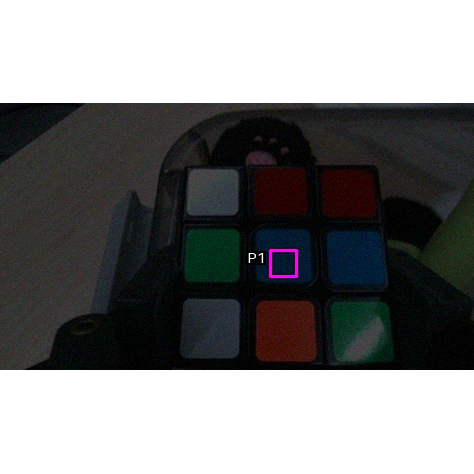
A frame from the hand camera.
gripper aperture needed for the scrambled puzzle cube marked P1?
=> 2.2 inches
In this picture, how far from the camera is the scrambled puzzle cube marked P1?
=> 3.4 inches
